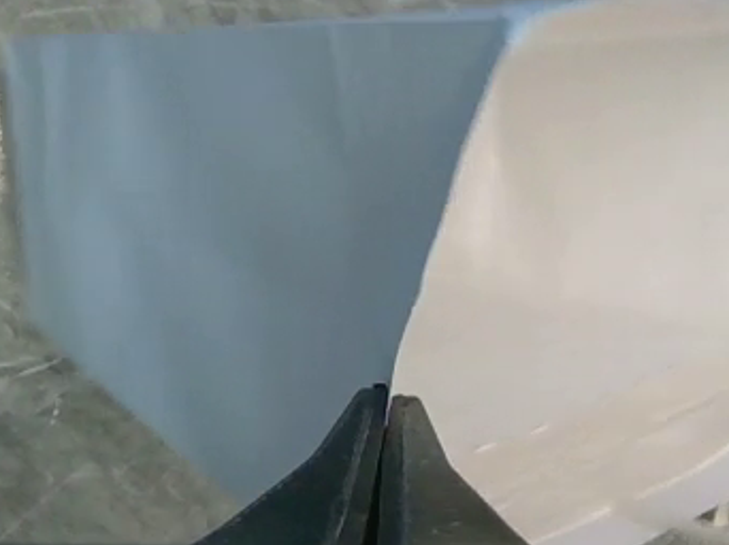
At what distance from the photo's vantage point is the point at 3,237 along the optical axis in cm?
37.6

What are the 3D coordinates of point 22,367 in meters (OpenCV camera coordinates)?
(-0.152, 0.043, 0.382)

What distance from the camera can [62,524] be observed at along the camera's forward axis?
0.393 metres

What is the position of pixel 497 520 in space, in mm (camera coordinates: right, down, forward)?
(14, 27, 87)

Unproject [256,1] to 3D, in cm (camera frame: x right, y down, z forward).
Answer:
(-5.2, -13.3, 41.9)

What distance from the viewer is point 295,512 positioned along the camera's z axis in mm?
90

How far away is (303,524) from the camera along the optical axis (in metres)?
0.086

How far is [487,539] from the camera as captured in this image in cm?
8.1

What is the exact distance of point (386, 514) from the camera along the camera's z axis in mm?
91

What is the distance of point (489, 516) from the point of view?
0.290ft

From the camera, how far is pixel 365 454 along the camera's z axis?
110 millimetres

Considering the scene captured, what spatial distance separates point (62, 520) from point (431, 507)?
0.349 metres

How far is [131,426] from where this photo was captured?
1.330 feet
